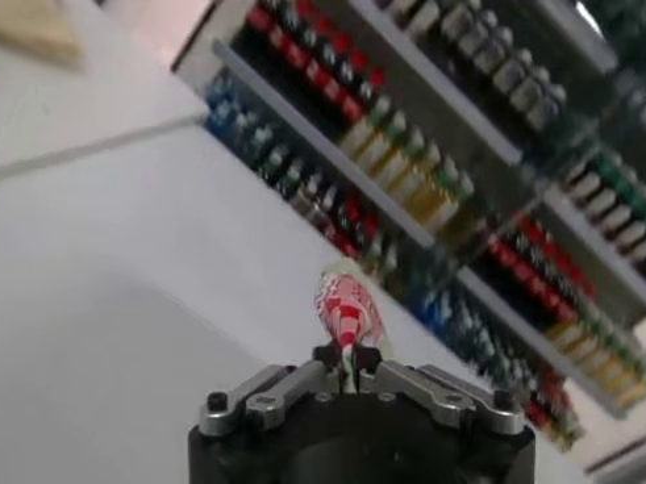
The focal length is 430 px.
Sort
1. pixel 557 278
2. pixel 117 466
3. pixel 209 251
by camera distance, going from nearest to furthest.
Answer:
pixel 117 466, pixel 209 251, pixel 557 278

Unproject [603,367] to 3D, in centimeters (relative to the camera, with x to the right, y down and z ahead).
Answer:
(95.7, 42.9, 145.6)

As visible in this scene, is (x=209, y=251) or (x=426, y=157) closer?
(x=209, y=251)

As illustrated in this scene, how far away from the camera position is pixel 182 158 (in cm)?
46.1

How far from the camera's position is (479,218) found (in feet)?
4.168

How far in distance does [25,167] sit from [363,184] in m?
1.070

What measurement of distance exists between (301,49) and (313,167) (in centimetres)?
41.7

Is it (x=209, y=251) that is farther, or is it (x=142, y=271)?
(x=209, y=251)

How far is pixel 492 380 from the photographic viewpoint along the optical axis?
1.498 meters

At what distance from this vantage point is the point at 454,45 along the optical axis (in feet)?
3.908

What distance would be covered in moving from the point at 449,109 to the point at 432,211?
0.380 m

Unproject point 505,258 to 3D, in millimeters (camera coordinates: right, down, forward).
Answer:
(583, 53, 1373)

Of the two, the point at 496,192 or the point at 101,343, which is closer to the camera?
the point at 101,343

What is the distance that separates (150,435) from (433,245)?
1214 mm

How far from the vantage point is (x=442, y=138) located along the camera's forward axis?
1.513 metres

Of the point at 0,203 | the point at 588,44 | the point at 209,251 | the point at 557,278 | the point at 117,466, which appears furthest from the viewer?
the point at 557,278

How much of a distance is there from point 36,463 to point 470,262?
1210 millimetres

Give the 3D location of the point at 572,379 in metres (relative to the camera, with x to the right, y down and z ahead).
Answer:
(0.860, 0.472, 1.468)

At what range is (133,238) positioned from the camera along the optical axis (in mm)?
328

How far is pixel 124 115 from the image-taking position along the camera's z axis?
44.0 cm

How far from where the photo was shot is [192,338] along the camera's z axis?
0.301m

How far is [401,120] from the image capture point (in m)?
1.275

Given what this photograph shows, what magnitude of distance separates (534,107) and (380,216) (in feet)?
1.939
